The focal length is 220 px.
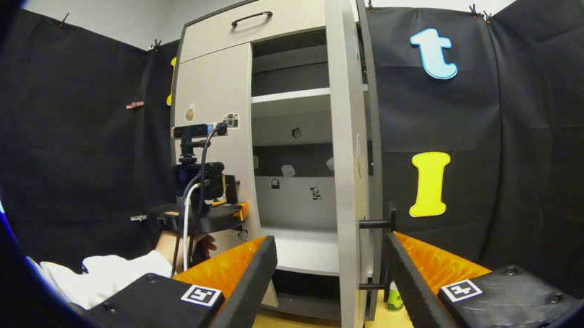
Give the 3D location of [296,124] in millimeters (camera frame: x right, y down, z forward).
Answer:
(12, -138, 673)

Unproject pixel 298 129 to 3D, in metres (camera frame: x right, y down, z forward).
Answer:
(0.019, -0.122, 0.673)

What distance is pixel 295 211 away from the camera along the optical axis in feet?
2.360

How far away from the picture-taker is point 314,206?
68.9 cm

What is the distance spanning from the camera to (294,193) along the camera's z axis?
710 mm

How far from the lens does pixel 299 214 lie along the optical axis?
71.5 centimetres

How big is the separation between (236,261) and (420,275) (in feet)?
0.329

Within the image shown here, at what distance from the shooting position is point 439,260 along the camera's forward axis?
0.282ft

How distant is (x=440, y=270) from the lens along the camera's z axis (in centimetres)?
7.7

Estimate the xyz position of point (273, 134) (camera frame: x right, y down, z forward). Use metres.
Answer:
(-0.062, -0.107, 0.709)

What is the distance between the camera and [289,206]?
0.725 meters

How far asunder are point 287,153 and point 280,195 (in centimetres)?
16.3

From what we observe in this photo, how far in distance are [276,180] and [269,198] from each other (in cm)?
7.8

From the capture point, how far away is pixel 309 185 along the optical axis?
2.246 feet

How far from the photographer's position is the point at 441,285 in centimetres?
6.4
